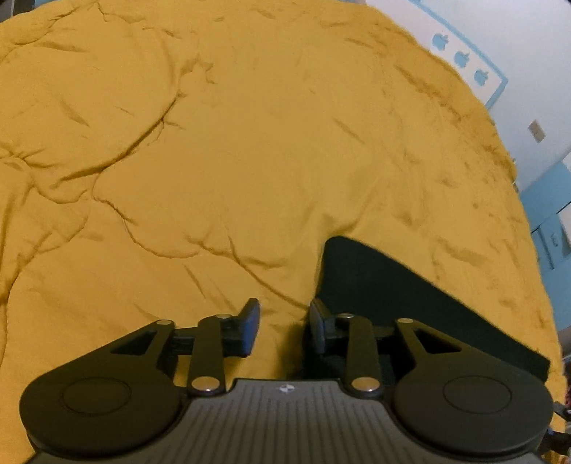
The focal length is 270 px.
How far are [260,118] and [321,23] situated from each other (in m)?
0.88

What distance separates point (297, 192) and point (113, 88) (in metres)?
0.25

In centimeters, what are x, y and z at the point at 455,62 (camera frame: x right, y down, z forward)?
(110.3, -111.9, 125.8)

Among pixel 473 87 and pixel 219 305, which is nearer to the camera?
pixel 219 305

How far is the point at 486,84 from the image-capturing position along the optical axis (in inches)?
49.17

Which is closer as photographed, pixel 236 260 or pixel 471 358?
pixel 471 358

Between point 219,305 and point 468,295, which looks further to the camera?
point 468,295

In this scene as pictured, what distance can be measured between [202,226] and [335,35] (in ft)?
3.36

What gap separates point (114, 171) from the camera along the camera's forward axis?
0.615ft

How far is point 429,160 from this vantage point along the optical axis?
47.7cm

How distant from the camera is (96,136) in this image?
195 millimetres

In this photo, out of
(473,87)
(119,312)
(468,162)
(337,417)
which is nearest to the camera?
(337,417)

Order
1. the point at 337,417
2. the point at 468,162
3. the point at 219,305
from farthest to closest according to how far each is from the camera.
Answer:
1. the point at 468,162
2. the point at 219,305
3. the point at 337,417

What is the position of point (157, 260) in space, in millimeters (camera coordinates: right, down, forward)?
(-83, 18, 162)

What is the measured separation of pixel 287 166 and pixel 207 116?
0.11 meters

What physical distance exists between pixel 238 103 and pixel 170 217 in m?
0.20

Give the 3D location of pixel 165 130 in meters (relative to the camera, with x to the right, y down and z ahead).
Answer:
(-0.118, -0.101, 0.238)

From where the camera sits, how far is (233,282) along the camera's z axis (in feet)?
0.58

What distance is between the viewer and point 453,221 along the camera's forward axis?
1.240 feet

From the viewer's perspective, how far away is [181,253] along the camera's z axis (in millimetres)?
173

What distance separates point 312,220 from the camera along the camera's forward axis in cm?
24.4

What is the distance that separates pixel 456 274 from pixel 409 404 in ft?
1.06

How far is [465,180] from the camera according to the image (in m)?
0.53
